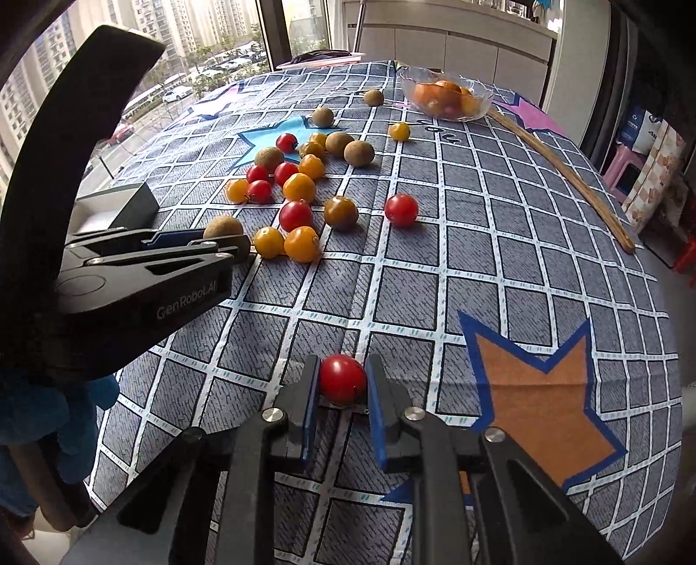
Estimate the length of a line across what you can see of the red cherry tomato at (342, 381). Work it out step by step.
True span: about 2.4 cm
Edge pixels: (341, 353), (344, 407)
Span in the image = sqrt((344 - 341)^2 + (407 - 353)^2) = 54 px
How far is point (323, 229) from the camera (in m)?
0.177
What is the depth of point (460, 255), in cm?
15.7
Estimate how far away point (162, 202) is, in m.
0.224
